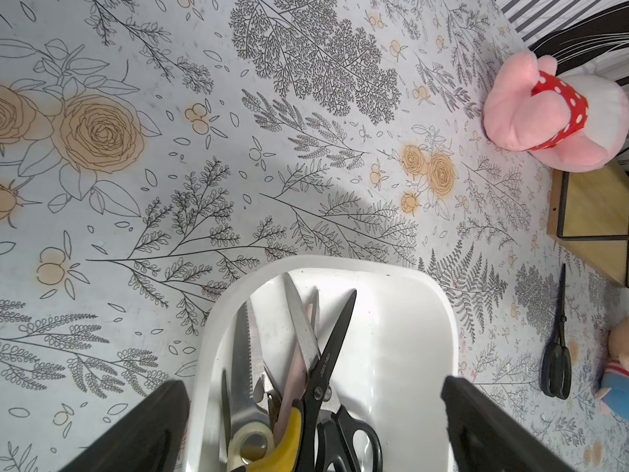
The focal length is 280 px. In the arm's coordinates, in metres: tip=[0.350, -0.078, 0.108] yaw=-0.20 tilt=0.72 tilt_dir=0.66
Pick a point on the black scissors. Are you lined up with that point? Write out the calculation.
Black scissors: at (326, 356)
Spot straight below the gripper: (238, 328)
Offset right in the image ~ 0.058 m
Offset up in the image ~ -0.023 m
Image right, in the arm's axes = (cos(yaw), sin(yaw)) = (cos(-0.20), sin(-0.20)) = (0.980, -0.199)
Image up, in the arm's axes = (-sin(yaw), cos(yaw)) = (0.199, 0.980)
Move = offset right * image right + offset up * image up = 0.058 * (0.980, -0.199) + (-0.023) * (0.199, 0.980) = (0.052, -0.034) m
Goal = tip + move = (0.350, -0.078) + (0.052, -0.034) = (0.402, -0.112) m
Length of the move = sqrt(0.052**2 + (-0.034)**2) = 0.062 m
Lined up (within 0.02 m)? 0.062 >= 0.02, so no
